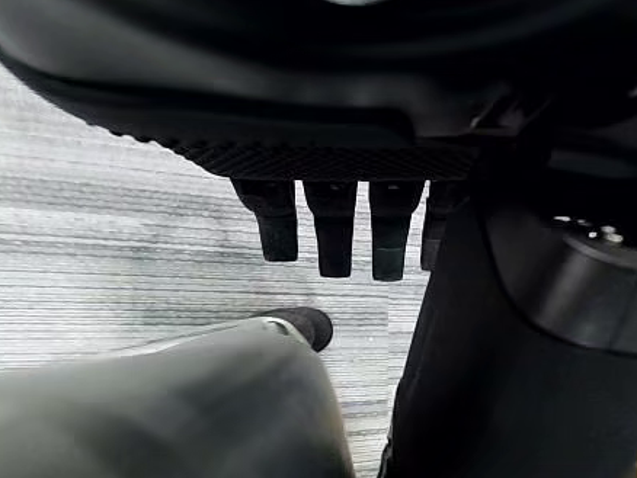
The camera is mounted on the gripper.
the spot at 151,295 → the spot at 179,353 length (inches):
15.5
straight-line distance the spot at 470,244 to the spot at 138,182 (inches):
20.5
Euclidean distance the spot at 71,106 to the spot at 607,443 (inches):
3.7
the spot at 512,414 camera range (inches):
2.4
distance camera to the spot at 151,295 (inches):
20.5
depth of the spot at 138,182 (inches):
20.8
